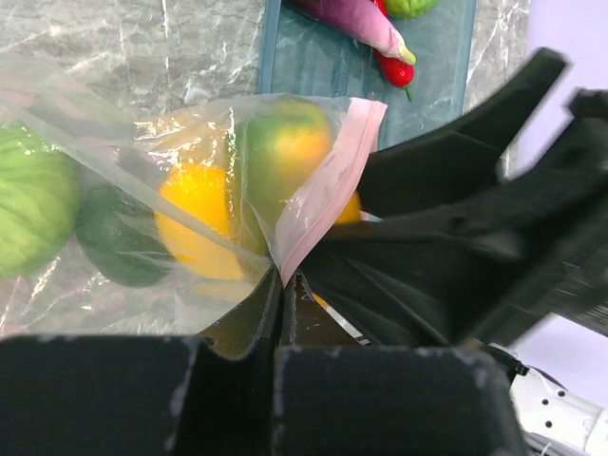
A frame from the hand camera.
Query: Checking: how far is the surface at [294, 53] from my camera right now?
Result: 38.9 cm.
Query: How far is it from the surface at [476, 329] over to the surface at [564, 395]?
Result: 39.0 cm.
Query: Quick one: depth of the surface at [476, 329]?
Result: 12.2 cm.
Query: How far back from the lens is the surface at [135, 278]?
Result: 30.5 cm.
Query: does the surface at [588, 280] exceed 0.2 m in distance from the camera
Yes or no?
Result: No.
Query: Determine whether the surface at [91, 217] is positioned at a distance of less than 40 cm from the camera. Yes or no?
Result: Yes.
